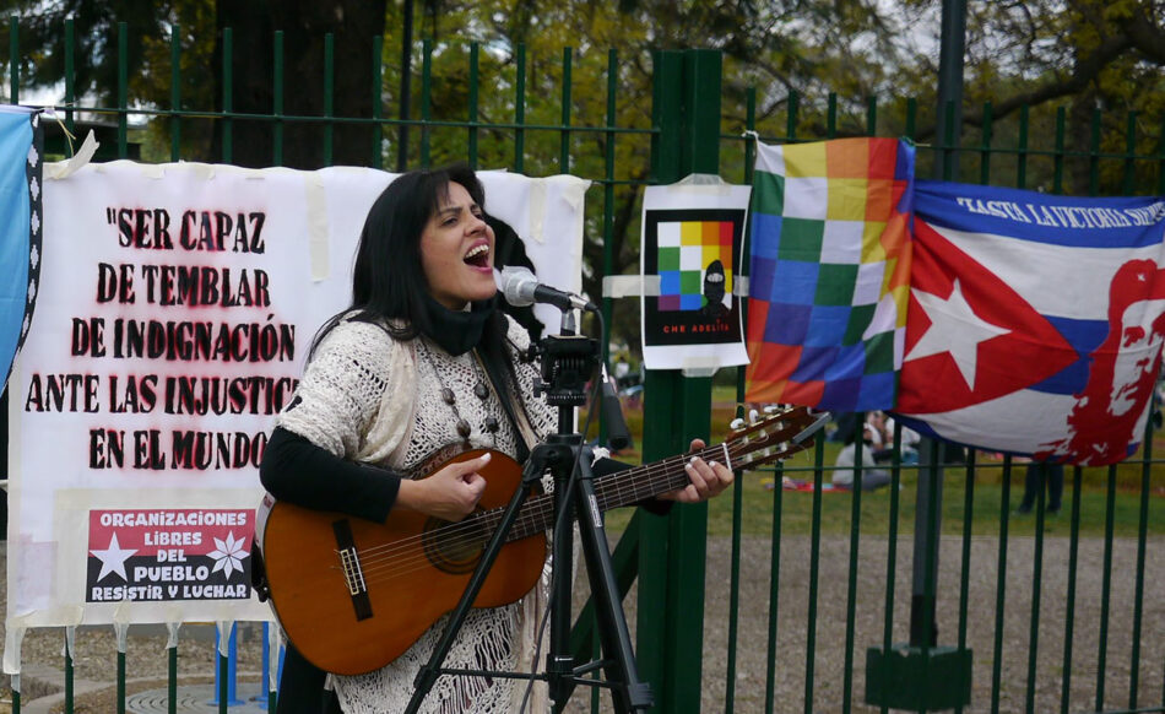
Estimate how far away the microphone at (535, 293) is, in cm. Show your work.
Edges: (498, 288), (588, 296)
Real size across the view ≈ 20.2 cm
Size in pixels = sqrt((588 - 498)^2 + (296 - 288)^2) = 90 px
Focal length ≈ 1360 px
Depth = focal length * real size / size in pixels = 1360 * 20.2 / 90 = 305.2 cm
